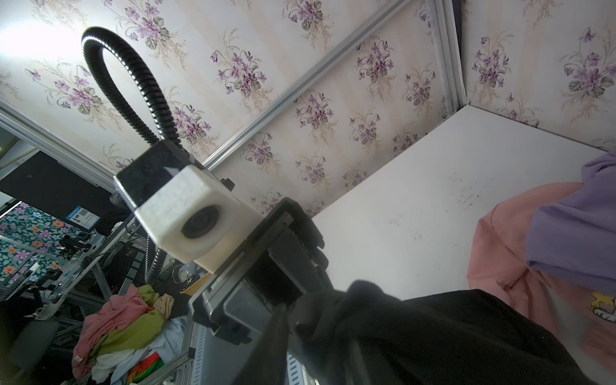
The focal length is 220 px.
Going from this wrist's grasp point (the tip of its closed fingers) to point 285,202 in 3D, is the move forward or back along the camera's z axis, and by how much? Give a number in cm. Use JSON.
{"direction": "forward", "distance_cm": 7.7}

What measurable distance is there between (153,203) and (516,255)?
1.791 feet

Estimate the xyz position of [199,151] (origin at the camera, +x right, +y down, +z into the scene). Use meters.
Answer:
(-0.350, -0.112, 0.668)

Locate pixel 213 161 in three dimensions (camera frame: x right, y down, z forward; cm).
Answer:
(-30.7, -8.6, 67.6)

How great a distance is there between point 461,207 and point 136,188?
0.650 meters

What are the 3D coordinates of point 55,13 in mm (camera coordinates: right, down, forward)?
(-536, -345, 452)

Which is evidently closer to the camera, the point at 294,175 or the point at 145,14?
the point at 145,14

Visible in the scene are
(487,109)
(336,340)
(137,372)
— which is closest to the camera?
(336,340)

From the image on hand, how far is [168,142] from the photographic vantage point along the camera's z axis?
10.3 cm

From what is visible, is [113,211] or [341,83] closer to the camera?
[341,83]

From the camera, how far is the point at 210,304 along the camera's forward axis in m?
0.137

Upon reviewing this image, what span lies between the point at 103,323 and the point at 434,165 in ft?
4.670

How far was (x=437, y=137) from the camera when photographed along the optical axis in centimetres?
73.4

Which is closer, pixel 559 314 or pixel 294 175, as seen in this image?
pixel 559 314

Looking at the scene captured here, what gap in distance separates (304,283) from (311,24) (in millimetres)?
640

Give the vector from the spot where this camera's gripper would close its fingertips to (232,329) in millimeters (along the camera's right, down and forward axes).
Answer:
(-58, 45, 64)

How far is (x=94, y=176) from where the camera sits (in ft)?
1.974

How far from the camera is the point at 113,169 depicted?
63.4 centimetres

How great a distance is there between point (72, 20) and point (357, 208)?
0.830 metres

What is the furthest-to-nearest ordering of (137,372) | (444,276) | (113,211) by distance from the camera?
(137,372)
(113,211)
(444,276)

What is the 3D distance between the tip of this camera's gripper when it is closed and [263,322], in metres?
0.044

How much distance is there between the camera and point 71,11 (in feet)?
1.494

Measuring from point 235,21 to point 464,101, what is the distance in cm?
77.1

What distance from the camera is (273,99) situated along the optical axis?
2.107ft

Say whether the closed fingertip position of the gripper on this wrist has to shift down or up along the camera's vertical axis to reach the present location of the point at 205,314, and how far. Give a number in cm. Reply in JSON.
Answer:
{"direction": "down", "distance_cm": 2.7}

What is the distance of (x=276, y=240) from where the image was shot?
14.7 centimetres

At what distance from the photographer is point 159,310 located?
0.959m
